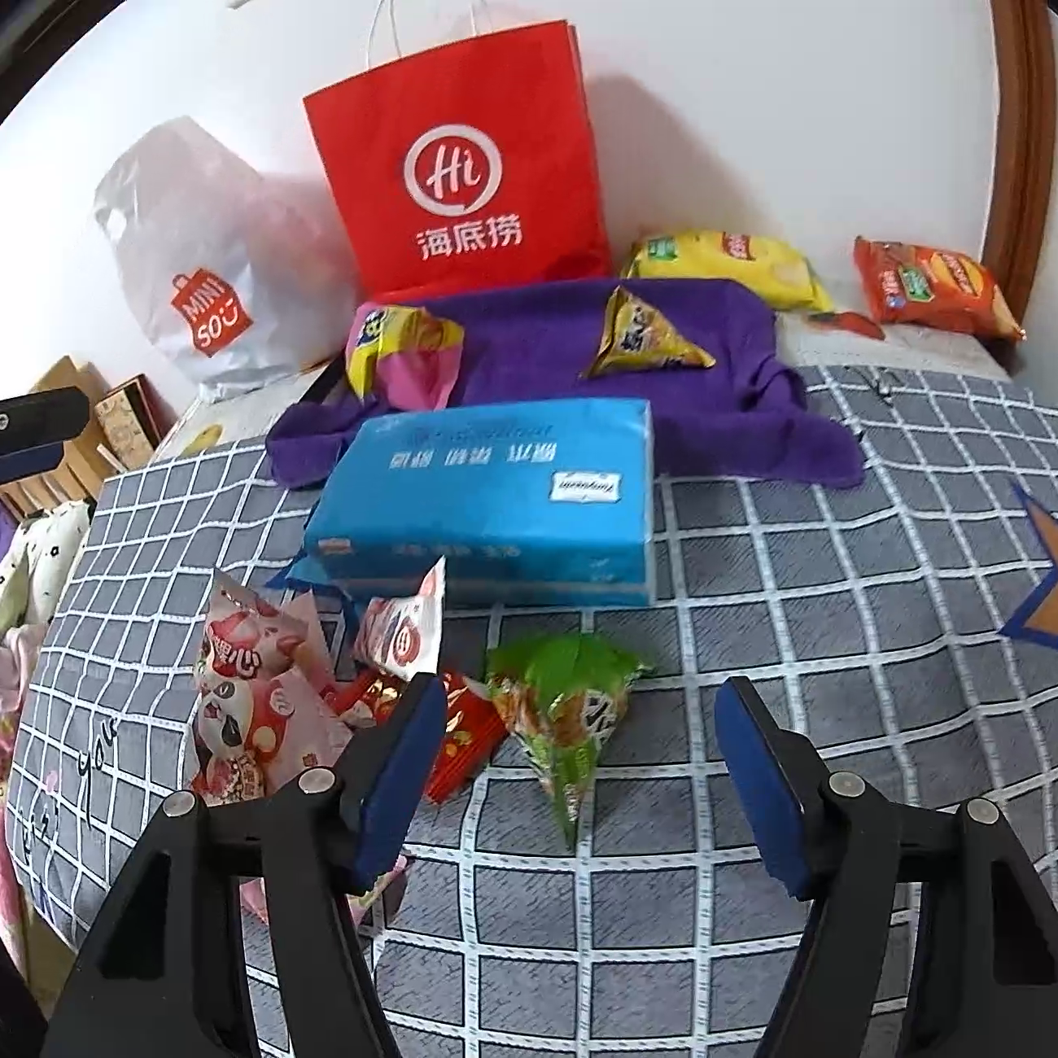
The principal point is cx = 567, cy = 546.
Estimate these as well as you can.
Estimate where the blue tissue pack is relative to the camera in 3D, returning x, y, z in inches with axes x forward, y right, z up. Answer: (7.8, -1.4, 0.9)
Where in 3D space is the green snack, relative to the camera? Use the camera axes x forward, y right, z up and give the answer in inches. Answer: (5.8, -0.1, -1.7)
